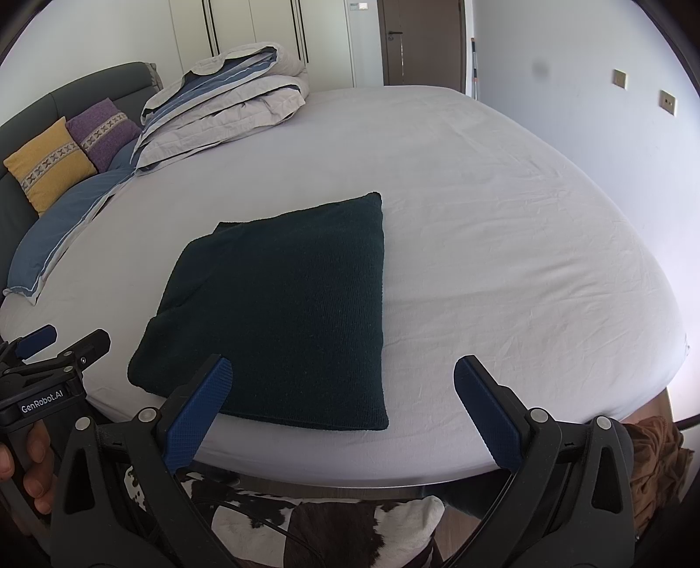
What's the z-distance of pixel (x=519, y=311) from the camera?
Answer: I'd estimate 0.262 m.
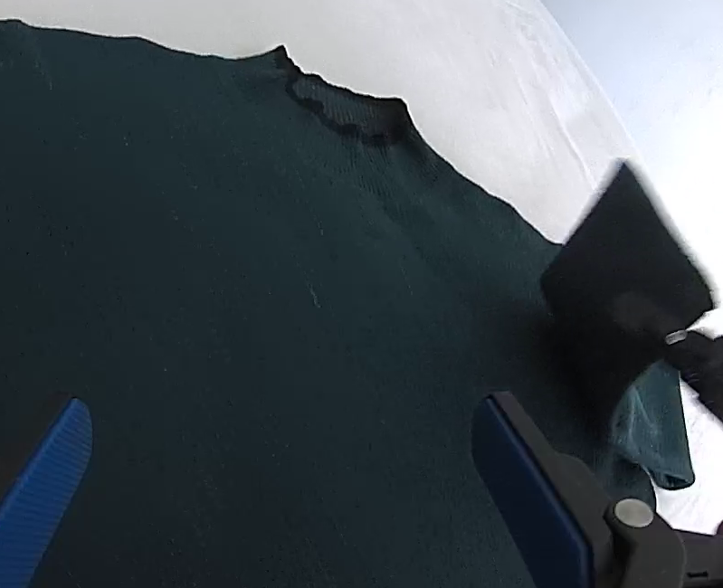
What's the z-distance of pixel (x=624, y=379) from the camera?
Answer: I'd estimate 0.315 m.
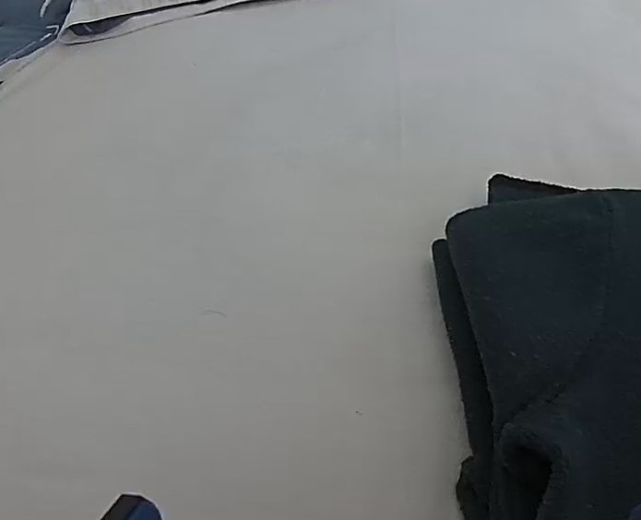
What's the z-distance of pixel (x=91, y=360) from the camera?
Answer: I'd estimate 0.290 m.
